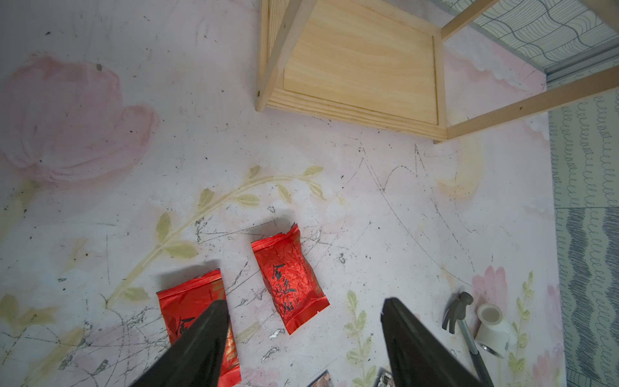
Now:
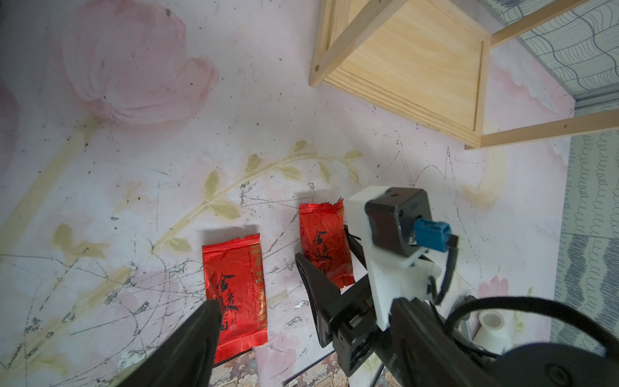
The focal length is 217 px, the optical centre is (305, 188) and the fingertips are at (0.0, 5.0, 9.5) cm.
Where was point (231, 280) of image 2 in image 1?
[191, 323]
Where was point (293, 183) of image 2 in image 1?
[252, 210]
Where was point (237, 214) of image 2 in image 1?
[194, 252]
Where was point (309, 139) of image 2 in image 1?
[263, 163]
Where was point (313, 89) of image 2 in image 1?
[261, 114]
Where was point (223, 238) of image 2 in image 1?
[181, 279]
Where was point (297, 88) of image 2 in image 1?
[243, 116]
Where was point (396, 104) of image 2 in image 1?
[348, 114]
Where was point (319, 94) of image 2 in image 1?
[268, 118]
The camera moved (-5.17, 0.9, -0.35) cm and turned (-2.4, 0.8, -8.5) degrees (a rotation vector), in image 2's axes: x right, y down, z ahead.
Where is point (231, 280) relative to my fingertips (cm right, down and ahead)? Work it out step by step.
Match in image 1: (191, 323)
Lens distortion: small
Without the rotation = (191, 323) rotated by (2.4, -0.8, 8.5) degrees = (172, 294)
Parallax in x = 172 - 231 = -59 px
Pixels from centre = 172 - 305 = -133 px
Depth = (focal length * move right - pixels from centre * move ahead) / parallax = (217 * (-5.17) - (-133) * (-0.35)) / (-59) = (-1121.89 - 46.55) / (-59) = -1168.44 / (-59) = 19.8 cm
Right of the camera ≈ -6.8 cm
Down from the camera ≈ 7.8 cm
From the fingertips = (right, down, depth) - fingertips = (-6.8, 7.8, 19.8) - (0.0, 5.0, 9.5) = (-6.8, 2.8, 10.3) cm
Would the fingertips close on that exact spot? no
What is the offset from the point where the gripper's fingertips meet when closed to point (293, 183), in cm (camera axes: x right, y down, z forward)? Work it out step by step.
Match in image 1: (252, 210)
Lens distortion: small
Without the rotation = (252, 210) rotated by (2.4, -0.8, 8.5) degrees = (247, 193)
Parallax in x = 247 - 293 = -46 px
Pixels from centre = 247 - 305 = -58 px
Depth = (focal length * move right - pixels from centre * move ahead) / parallax = (217 * (-5.17) - (-58) * (-0.35)) / (-46) = (-1121.89 - 20.3) / (-46) = -1142.19 / (-46) = 24.8 cm
Right of the camera = (x - centre x) * depth / focal length = (293 - 305) * 24.8 / 217 = -1.4 cm
Down from the camera = (y - centre y) * depth / focal length = (183 - 188) * 24.8 / 217 = -0.6 cm
From the fingertips = (right, down, depth) - fingertips = (-1.4, -0.6, 24.8) - (0.0, 5.0, 9.5) = (-1.4, -5.6, 15.3) cm
Would the fingertips close on that exact spot? no
